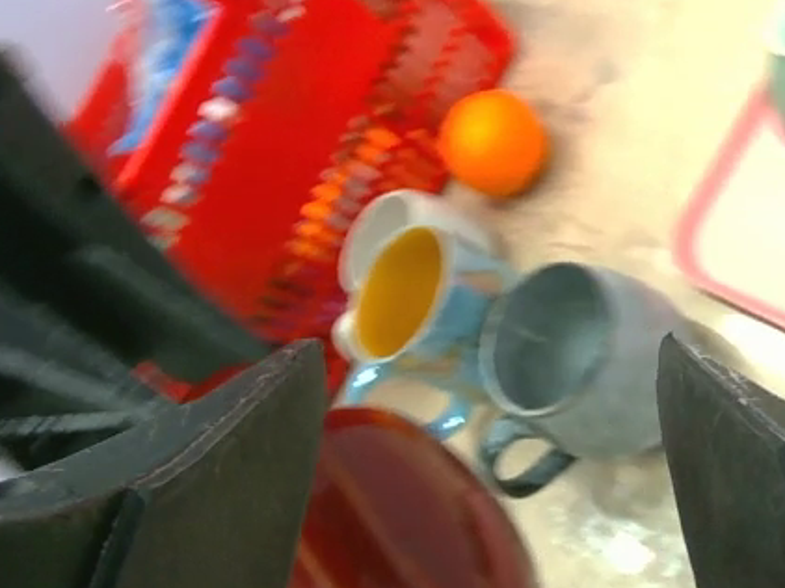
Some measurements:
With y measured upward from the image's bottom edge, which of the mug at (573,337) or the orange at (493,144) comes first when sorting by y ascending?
The mug
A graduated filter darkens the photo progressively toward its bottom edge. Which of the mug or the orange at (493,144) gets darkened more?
The mug
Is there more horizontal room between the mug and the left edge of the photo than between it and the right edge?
Yes
